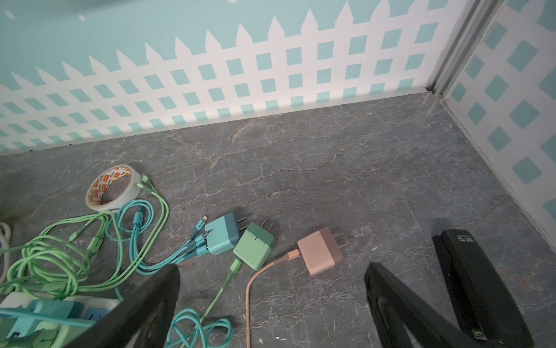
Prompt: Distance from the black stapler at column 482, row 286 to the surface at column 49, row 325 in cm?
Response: Straight-line distance, the surface at column 49, row 325 to the black stapler at column 482, row 286: 44.3 cm.

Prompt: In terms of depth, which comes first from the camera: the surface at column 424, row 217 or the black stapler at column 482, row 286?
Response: Between the surface at column 424, row 217 and the black stapler at column 482, row 286, the one more in the foreground is the black stapler at column 482, row 286.

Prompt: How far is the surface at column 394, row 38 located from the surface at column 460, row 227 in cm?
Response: A string stretched from the surface at column 394, row 38 to the surface at column 460, row 227 would measure 32.9 cm.

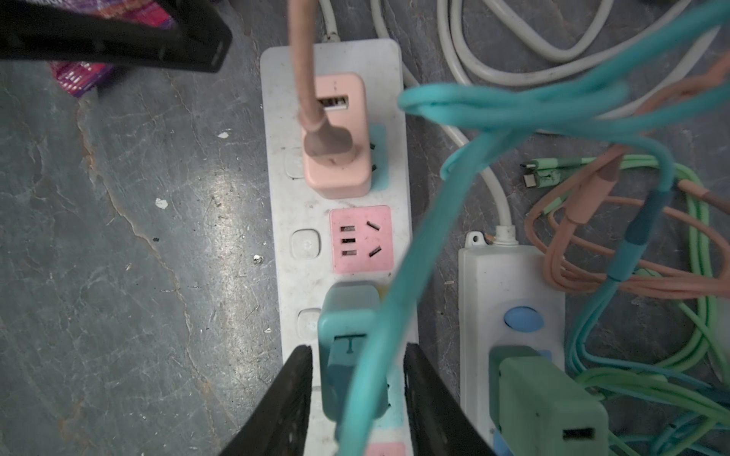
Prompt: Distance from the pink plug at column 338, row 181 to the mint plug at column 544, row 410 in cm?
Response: Straight-line distance, the mint plug at column 544, row 410 to the pink plug at column 338, row 181: 12.0 cm.

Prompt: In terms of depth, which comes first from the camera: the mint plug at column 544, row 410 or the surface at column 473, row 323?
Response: Between the mint plug at column 544, row 410 and the surface at column 473, row 323, the one more in the foreground is the mint plug at column 544, row 410.

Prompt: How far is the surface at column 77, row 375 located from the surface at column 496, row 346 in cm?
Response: A string stretched from the surface at column 77, row 375 to the surface at column 496, row 346 would measure 27.3 cm.

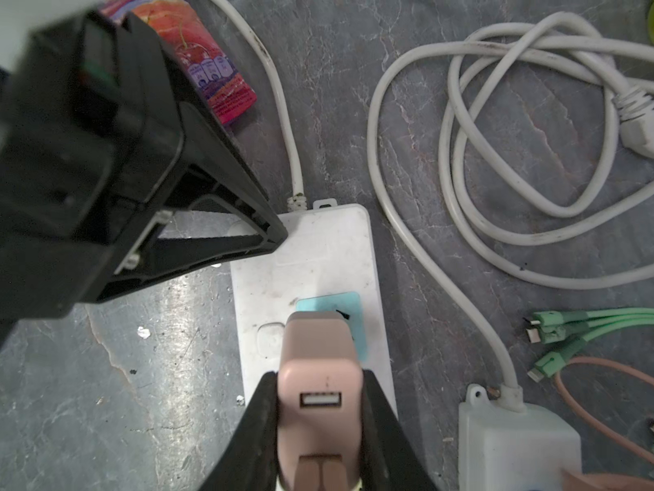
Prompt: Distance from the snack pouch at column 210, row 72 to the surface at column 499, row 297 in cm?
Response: Straight-line distance, the surface at column 499, row 297 to the snack pouch at column 210, row 72: 22.0 cm.

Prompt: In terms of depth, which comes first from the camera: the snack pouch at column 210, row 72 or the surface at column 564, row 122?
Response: Between the snack pouch at column 210, row 72 and the surface at column 564, row 122, the one more in the foreground is the snack pouch at column 210, row 72.

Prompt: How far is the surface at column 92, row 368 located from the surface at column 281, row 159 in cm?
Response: A string stretched from the surface at column 92, row 368 to the surface at column 281, row 159 would measure 17.0 cm.

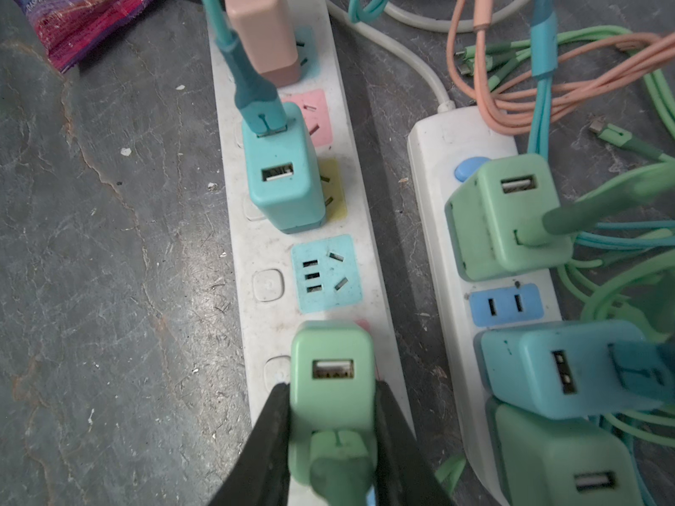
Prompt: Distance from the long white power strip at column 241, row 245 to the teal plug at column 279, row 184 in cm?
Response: Straight-line distance, the teal plug at column 279, row 184 to the long white power strip at column 241, row 245: 5.9 cm.

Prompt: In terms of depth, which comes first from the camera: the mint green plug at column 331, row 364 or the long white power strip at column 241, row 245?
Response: Between the mint green plug at column 331, row 364 and the long white power strip at column 241, row 245, the one more in the foreground is the mint green plug.

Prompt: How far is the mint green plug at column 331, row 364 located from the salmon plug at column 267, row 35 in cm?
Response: A string stretched from the mint green plug at column 331, row 364 to the salmon plug at column 267, row 35 would measure 14.5 cm.

